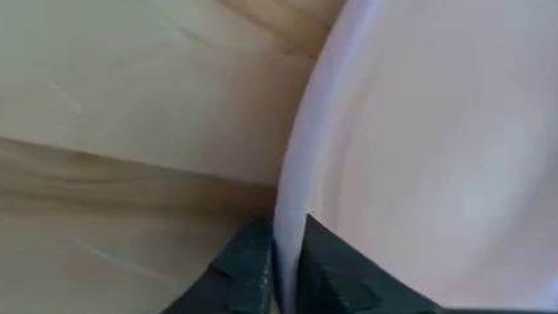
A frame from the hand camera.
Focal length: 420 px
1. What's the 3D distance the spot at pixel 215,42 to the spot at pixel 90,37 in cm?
About 2.6 cm
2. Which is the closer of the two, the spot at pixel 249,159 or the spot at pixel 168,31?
The spot at pixel 168,31
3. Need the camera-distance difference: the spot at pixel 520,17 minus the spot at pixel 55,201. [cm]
About 6.4 cm
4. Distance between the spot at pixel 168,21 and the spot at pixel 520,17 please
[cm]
About 12.0 cm
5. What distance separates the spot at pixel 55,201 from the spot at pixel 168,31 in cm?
About 4.2 cm
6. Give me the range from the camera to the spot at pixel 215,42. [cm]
About 9.2 cm
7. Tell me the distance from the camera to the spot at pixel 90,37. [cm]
About 7.6 cm
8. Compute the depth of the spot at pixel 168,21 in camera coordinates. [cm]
About 8.4 cm
